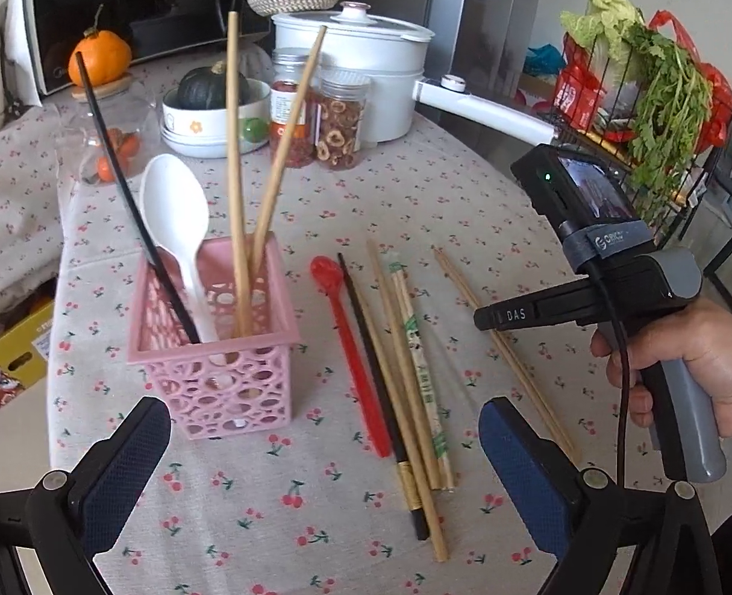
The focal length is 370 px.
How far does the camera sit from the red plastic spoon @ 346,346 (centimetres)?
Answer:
27.4 cm
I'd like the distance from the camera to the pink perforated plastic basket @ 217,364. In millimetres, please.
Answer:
157 mm
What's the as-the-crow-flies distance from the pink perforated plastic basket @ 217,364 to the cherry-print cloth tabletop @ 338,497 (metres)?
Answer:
0.112 m
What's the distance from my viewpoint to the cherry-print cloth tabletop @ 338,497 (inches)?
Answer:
7.8 in
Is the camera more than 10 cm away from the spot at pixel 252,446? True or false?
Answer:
True
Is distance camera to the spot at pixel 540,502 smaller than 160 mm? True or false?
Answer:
True
